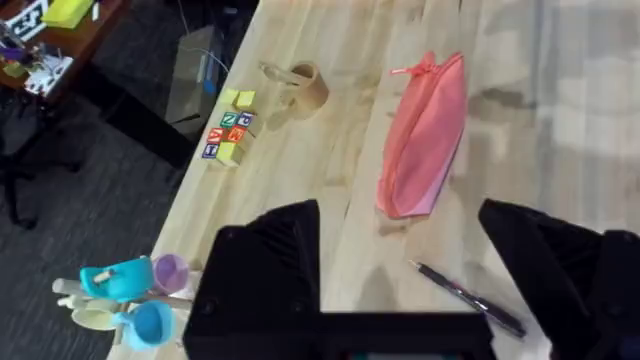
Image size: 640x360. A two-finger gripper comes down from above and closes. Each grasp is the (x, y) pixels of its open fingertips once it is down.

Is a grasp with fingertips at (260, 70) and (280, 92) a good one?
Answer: Yes

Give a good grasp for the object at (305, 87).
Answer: [[258, 72], [282, 90]]

